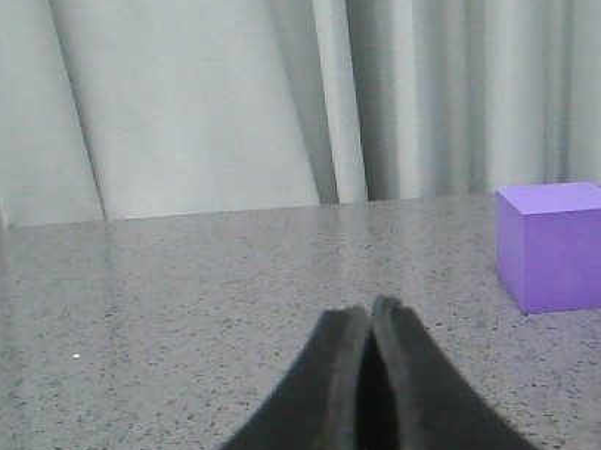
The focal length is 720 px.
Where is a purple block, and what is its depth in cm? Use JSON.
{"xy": [563, 235], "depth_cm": 40.3}
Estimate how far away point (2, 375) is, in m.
0.385
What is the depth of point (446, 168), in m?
0.703
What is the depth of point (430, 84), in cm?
66.7
